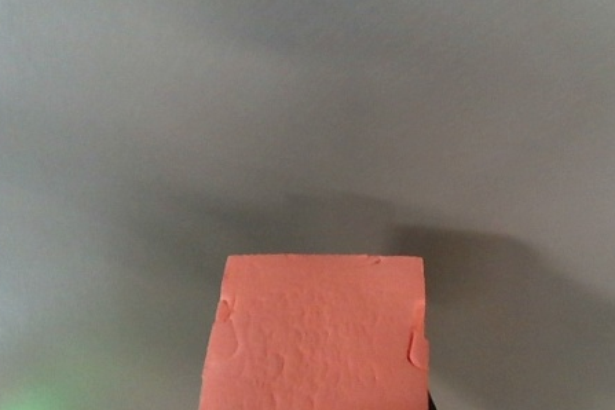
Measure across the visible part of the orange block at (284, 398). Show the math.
Physical size ≈ 5.1 cm
Edges: (201, 397), (427, 400)
Size in the image = sqrt((427 - 201)^2 + (400 - 397)^2) = 226 px
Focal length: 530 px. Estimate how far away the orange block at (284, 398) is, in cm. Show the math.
Depth = focal length * physical size / size in the image = 530 * 5.1 / 226 = 12.0 cm
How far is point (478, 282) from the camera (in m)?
0.198
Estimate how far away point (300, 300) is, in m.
0.134
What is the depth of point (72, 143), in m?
0.259
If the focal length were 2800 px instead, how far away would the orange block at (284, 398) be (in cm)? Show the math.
Depth = focal length * physical size / size in the image = 2800 * 5.1 / 226 = 63.2 cm
